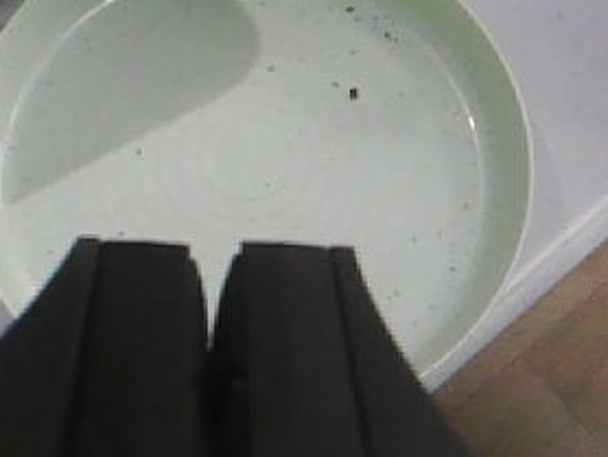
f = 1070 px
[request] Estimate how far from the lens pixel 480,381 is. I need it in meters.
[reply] 1.143 m
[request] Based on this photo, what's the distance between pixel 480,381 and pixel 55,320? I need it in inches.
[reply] 42.4 in
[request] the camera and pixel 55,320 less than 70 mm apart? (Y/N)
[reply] N
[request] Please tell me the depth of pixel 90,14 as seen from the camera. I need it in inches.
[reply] 14.8 in
